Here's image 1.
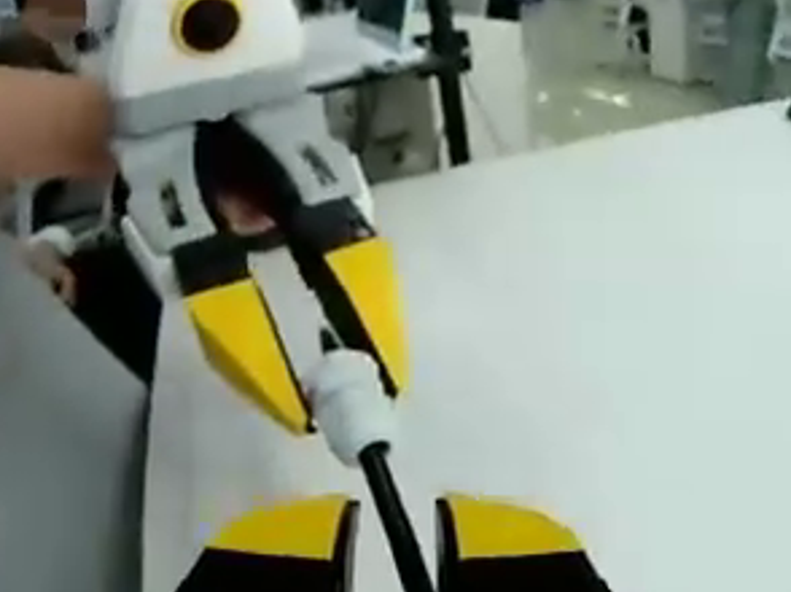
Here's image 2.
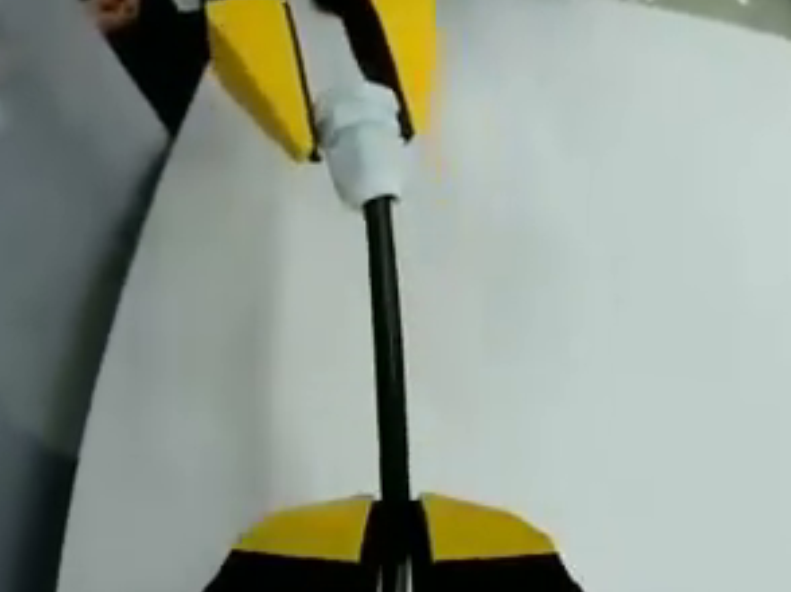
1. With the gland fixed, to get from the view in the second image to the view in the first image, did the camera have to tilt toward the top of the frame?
yes
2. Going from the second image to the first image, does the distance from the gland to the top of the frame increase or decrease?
increase
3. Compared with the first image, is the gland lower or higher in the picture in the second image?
higher
